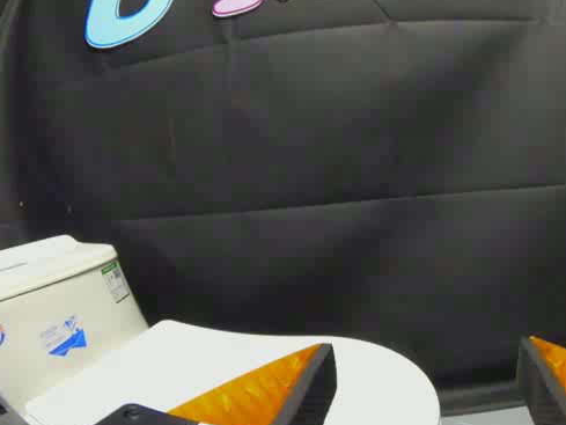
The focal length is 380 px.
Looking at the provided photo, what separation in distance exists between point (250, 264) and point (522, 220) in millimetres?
558

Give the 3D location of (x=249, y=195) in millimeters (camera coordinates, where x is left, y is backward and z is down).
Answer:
(68, -757, -38)

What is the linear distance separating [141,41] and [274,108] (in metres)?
0.41

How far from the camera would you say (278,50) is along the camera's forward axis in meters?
0.71

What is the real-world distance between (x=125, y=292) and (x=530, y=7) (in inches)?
39.27

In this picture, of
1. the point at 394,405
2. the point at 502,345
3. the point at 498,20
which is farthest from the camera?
the point at 502,345

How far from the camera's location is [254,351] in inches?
18.57

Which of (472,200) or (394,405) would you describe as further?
(472,200)

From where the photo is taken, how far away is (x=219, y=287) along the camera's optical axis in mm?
804

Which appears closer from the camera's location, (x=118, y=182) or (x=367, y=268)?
(x=367, y=268)

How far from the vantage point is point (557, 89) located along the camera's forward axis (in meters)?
0.57

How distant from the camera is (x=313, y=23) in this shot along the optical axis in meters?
0.68

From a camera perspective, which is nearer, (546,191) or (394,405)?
(394,405)

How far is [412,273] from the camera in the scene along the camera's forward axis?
27.65 inches

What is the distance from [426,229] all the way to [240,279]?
0.40 meters

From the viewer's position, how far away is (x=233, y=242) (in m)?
0.78

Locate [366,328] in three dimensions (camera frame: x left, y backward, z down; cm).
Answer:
(-15.7, -74.4, 27.7)

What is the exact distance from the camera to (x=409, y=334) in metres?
0.72

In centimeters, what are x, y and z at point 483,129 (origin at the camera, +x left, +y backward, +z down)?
(-37.0, -62.6, -18.3)

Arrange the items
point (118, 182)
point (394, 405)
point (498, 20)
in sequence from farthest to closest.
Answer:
point (118, 182) → point (498, 20) → point (394, 405)

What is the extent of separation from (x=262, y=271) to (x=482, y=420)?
0.60 meters

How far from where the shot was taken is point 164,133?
2.585ft

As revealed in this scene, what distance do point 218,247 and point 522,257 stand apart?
62.5cm
